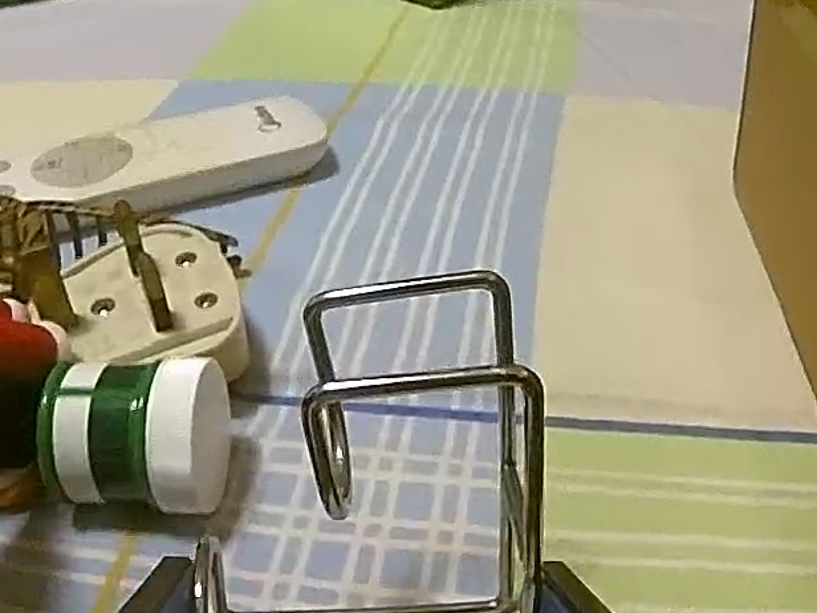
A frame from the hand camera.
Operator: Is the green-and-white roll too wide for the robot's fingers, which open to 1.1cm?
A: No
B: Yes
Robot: B
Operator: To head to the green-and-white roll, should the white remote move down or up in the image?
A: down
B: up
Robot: A
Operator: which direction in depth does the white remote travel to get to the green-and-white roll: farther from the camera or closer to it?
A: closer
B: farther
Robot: A
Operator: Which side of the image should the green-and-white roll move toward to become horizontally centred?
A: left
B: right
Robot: B
